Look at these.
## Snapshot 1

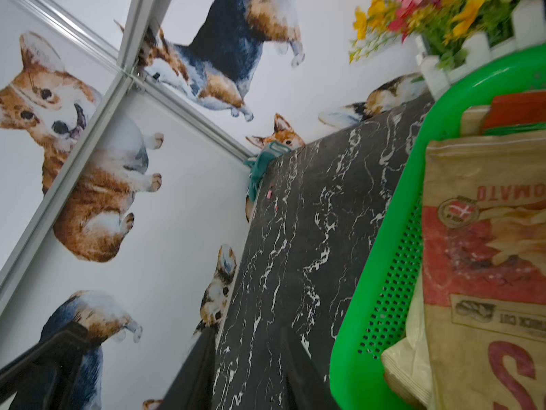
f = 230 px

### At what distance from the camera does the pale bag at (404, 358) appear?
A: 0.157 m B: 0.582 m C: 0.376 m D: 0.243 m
D

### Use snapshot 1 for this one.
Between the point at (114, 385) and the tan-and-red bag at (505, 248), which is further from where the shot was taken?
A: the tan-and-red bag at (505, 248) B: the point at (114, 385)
B

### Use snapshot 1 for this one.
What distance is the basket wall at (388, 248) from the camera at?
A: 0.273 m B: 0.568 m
A

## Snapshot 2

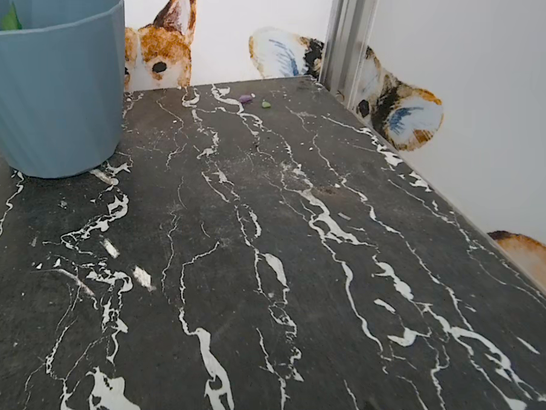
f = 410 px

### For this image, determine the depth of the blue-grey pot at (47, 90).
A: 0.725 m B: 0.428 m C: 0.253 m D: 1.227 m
C

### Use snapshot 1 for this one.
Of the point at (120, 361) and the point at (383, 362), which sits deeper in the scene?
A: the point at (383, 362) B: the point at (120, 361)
B

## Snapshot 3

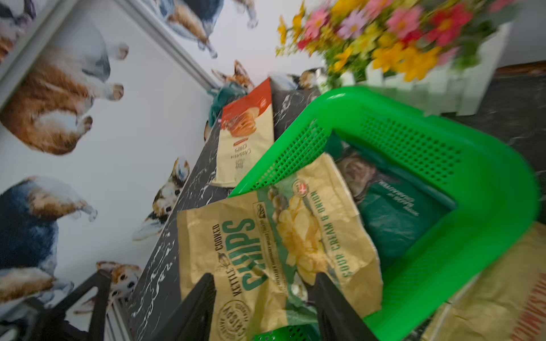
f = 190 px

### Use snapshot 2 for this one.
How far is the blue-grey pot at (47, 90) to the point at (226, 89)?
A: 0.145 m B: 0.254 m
B

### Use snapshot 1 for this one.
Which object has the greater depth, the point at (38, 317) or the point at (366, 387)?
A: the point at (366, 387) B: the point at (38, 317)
B

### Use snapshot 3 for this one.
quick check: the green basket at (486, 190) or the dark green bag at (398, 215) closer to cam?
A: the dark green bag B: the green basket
B

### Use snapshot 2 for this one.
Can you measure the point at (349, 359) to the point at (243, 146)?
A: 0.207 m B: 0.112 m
A

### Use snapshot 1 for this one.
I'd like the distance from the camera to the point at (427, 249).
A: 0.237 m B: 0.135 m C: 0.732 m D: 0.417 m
A

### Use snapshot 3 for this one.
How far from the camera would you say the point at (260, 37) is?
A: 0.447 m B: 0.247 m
A

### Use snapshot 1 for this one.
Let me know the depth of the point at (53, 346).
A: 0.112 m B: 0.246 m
A

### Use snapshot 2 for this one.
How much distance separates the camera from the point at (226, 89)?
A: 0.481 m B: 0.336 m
A

